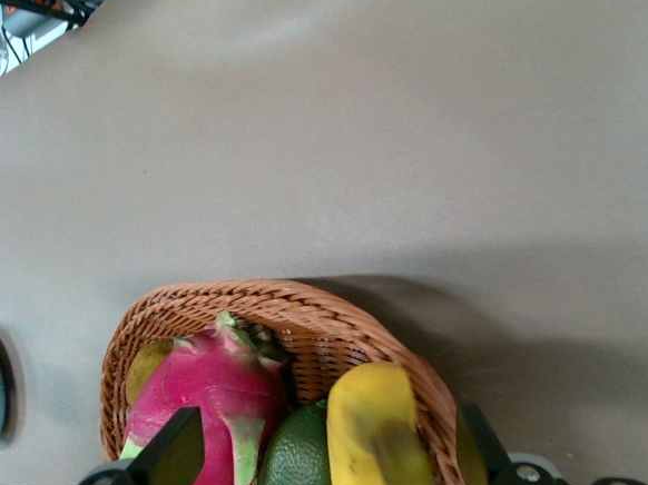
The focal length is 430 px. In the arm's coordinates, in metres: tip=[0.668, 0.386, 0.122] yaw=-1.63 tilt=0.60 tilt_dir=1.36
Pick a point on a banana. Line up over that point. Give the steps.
Banana: pixel (372, 447)
Where the gripper would land: (344, 408)
Gap right in the image ≈ 0.024 m
Gap up in the image ≈ -0.003 m
Image right, in the arm's axes = (cos(yaw), sin(yaw)) = (cos(-1.63), sin(-1.63)) = (-0.059, -0.998)
Image up, in the arm's axes = (-sin(yaw), cos(yaw)) = (0.998, -0.059)
Move = gap right × image right + gap up × image up = 0.024 × (-0.059, -0.998) + (-0.003) × (0.998, -0.059) = (-0.004, -0.024) m
Target = tip + move = (0.668, 0.386) + (-0.004, -0.024) = (0.664, 0.362) m
Distance to move = √((-0.004)² + (-0.024)²) = 0.024 m
Already lined up (within 0.02 m)? 0.024 ≥ 0.02, so no
